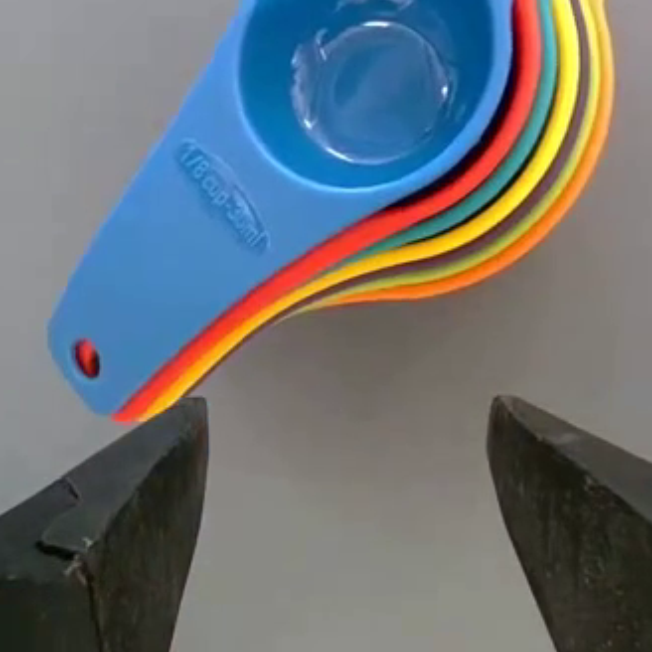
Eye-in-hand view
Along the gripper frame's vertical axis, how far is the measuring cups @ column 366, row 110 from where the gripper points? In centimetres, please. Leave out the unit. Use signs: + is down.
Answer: -5.1
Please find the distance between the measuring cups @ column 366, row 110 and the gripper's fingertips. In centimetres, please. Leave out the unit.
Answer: 7.4
